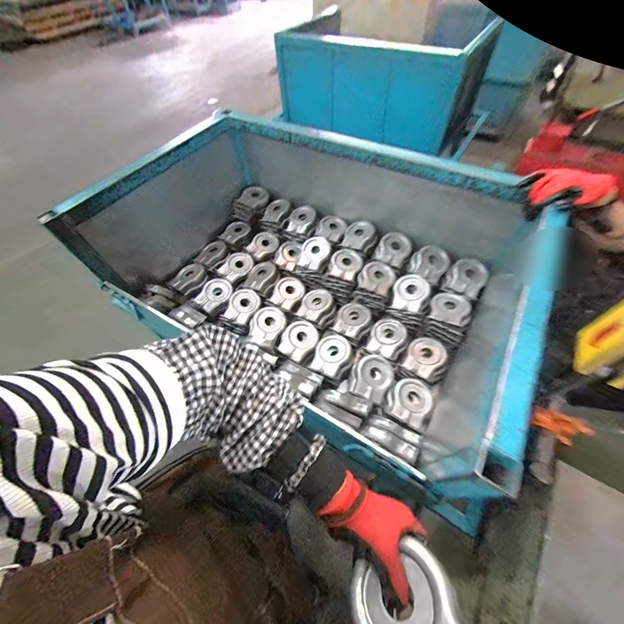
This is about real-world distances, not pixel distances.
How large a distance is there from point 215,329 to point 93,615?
0.21 m

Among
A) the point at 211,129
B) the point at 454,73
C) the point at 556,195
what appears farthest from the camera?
the point at 454,73

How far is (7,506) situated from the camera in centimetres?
12.4

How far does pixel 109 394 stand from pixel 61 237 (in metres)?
0.81

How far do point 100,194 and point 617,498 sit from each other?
45.31 inches

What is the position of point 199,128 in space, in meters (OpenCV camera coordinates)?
(-0.352, -0.573, 0.865)

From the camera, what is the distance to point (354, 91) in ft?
4.83

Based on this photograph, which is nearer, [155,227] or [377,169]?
[377,169]

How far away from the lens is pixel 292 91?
160.2cm

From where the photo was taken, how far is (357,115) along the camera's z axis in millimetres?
1548

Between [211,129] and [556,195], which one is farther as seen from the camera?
[211,129]

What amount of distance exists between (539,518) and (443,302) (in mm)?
496

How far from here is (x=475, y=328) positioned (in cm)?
74.1

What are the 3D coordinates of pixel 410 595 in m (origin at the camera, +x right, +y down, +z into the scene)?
(0.094, 0.273, 0.266)

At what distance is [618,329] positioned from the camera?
327 millimetres

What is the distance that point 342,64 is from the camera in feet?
4.63

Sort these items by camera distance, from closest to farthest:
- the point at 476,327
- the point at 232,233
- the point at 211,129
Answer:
the point at 476,327, the point at 211,129, the point at 232,233

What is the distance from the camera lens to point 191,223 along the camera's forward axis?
1.03 m

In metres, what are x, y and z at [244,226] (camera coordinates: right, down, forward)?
(-0.260, -0.331, 1.075)

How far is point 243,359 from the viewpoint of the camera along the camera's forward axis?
0.32m

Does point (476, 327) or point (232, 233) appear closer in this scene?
point (476, 327)

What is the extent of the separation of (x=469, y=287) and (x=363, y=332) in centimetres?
32.9

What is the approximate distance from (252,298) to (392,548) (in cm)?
71.3
